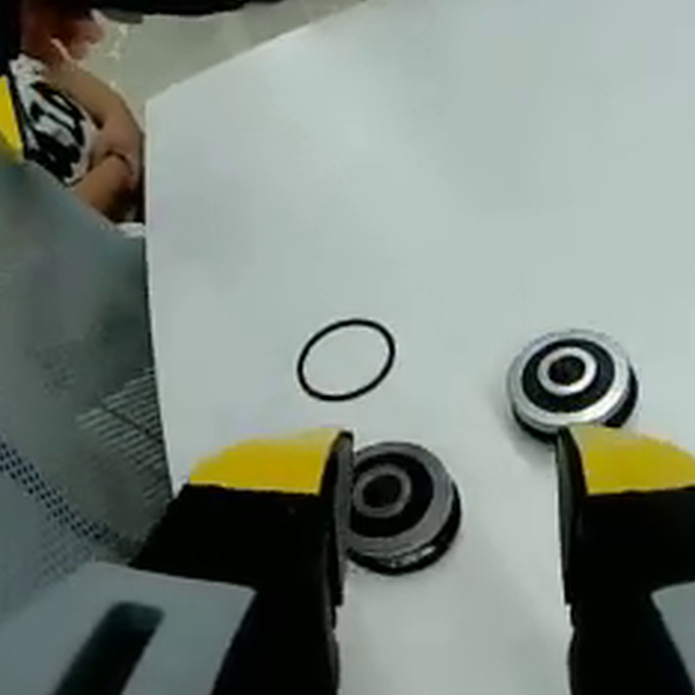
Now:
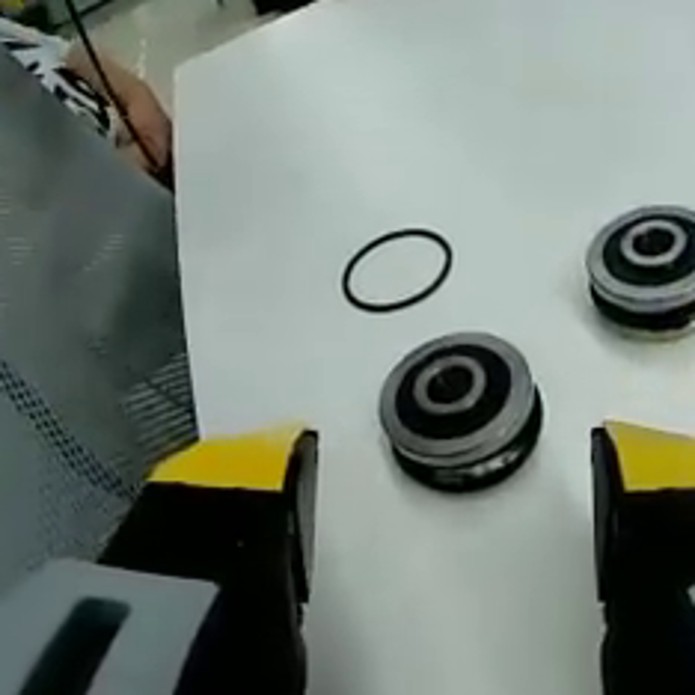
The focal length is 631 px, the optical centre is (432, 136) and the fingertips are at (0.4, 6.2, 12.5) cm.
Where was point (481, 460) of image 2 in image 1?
[411, 551]
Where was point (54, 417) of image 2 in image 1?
[49, 489]
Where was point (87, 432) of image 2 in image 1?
[80, 497]
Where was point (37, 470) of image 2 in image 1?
[36, 538]
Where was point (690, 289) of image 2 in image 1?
[600, 410]
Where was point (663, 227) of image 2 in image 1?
[575, 354]
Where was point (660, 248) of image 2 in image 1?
[573, 376]
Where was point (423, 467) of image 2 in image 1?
[365, 557]
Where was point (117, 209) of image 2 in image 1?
[88, 264]
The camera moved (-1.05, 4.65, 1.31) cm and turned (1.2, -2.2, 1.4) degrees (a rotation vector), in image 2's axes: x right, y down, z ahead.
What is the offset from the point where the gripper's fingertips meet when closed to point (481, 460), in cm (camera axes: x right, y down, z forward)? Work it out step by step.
In image 1: (411, 551)
Lens distortion: too large to triangulate
Estimated depth ≈ 13.9 cm
Right of the camera ≈ 1.2 cm
Down from the camera ≈ 7.9 cm
Offset = (right, down, depth) − fingertips = (1.2, 7.9, 13.9) − (0.4, 6.2, 12.5) = (0.8, 1.7, 1.4) cm
Is that point where the fingertips would close? maybe
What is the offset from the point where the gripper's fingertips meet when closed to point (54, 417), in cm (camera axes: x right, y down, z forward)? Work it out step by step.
In image 1: (49, 489)
Lens distortion: too large to triangulate
Estimated depth ≈ 17.2 cm
Right of the camera ≈ -12.9 cm
Down from the camera ≈ 9.6 cm
Offset = (right, down, depth) − fingertips = (-12.9, 9.6, 17.2) − (0.4, 6.2, 12.5) = (-13.3, 3.4, 4.7) cm
Is that point where the fingertips would close? no
